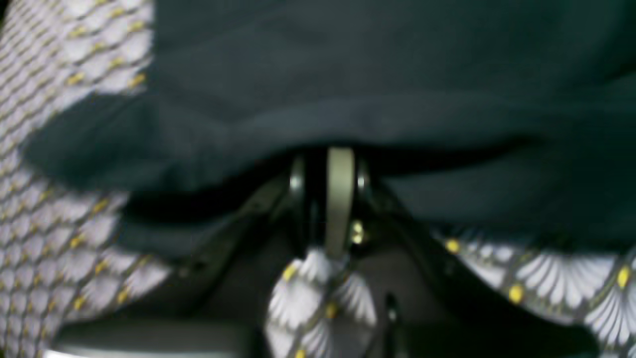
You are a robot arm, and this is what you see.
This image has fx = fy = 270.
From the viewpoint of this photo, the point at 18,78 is 0.246 m away.
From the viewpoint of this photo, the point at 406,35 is 0.125 m away.
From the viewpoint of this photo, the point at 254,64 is 0.152 m away.
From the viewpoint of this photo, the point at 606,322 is 0.094 m away.
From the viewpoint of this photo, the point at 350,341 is 0.124 m away.
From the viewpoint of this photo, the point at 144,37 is 0.185 m away.
